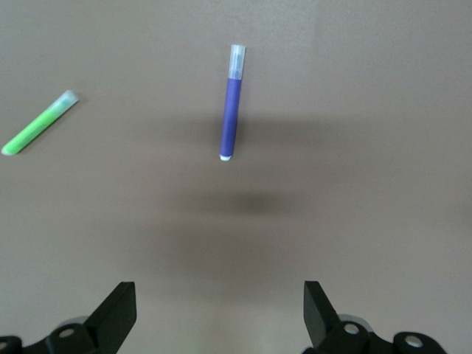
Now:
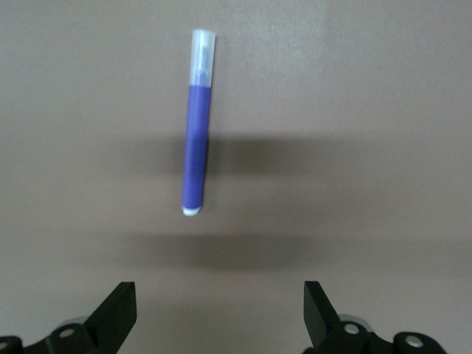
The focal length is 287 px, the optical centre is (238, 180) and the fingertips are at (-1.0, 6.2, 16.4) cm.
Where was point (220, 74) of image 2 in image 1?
[247, 70]
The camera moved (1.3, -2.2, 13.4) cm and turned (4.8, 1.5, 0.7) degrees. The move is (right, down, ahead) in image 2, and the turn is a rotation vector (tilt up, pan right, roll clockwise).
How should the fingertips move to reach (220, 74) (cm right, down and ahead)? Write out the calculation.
In image 1: (247, 70)
Lens distortion: small
Corrected for the turn = (247, 70) rotated by (-4.8, -1.5, -0.7) degrees = (238, 97)
Disparity in y = 97 - 74 = 23 px
Pixels from centre = 97 - 180 = -83 px
Depth = (focal length × move down - pixels from centre × move ahead) / disparity = (287 × (-2.2) - (-83) × 13.4) / 23 = (-631.4 - (-1112.2)) / 23 = 480.8 / 23 = 20.9 cm
Right of the camera = (x - centre x) × depth / focal length = (220 - 238) × 20.9 / 287 = -1.3 cm
Down from the camera = (y - centre y) × depth / focal length = (74 - 180) × 20.9 / 287 = -7.7 cm
From the fingertips = (right, down, depth) - fingertips = (-1.3, -7.7, 20.9) - (-1.0, 6.2, 16.4) = (-0.3, -13.9, 4.5) cm
Between the fingers? no
